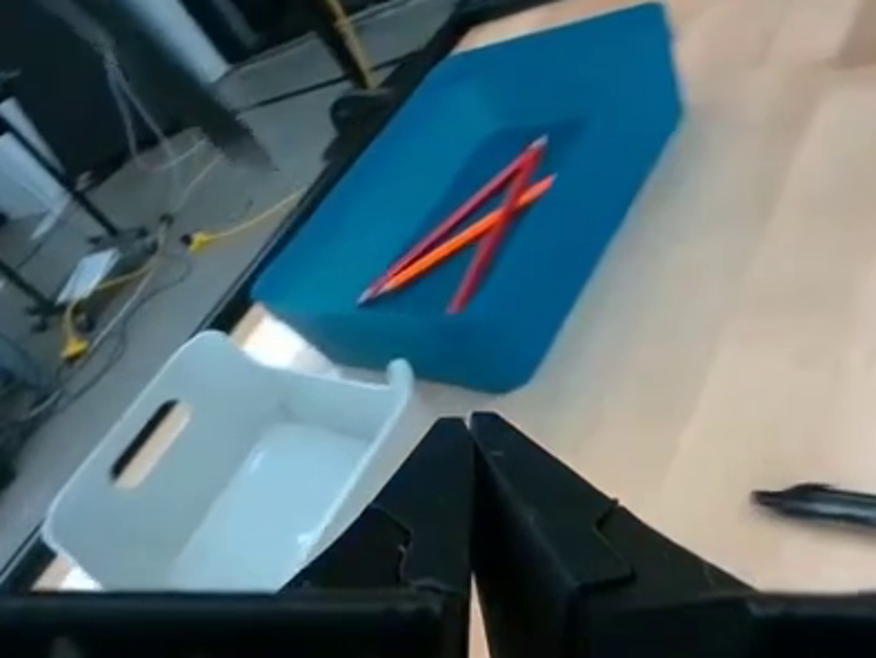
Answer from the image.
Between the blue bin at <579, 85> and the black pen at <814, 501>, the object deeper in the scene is the blue bin.
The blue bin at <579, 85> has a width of 10.9 inches.
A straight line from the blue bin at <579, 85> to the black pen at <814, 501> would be 13.3 inches long.
